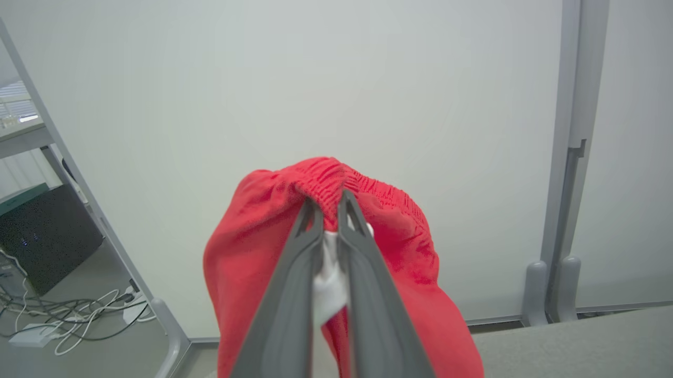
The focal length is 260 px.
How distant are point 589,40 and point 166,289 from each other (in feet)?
3.444

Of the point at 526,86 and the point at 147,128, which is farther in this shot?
the point at 147,128

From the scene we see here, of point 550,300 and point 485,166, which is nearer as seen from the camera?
point 485,166

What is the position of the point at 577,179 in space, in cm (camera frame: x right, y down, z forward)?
(45.4, -0.5, 47.2)

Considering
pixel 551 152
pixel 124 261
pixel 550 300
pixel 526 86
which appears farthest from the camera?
pixel 124 261

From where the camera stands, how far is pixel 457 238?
536 millimetres

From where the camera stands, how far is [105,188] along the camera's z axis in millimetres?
571

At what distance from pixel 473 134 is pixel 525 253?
11.74 inches

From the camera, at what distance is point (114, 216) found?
600 mm

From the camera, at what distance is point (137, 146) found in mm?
521

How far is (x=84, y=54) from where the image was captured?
0.456 meters

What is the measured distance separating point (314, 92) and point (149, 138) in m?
0.355

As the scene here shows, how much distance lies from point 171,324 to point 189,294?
144 mm

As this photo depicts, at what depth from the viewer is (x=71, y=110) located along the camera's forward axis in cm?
50.1

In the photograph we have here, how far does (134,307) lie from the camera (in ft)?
3.312

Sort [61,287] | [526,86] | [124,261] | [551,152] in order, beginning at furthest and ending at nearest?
[61,287] → [124,261] → [551,152] → [526,86]

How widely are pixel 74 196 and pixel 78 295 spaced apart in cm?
58.7

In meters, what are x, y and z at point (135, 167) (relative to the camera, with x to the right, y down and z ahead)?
(-0.434, -0.031, 0.541)

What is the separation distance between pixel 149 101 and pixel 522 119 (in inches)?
26.92

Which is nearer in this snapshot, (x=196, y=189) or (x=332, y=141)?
(x=332, y=141)

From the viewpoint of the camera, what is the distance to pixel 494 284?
22.61 inches

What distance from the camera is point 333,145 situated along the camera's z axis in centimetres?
48.4

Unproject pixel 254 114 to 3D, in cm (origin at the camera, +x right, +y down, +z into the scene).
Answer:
(-15.4, -12.5, 47.5)
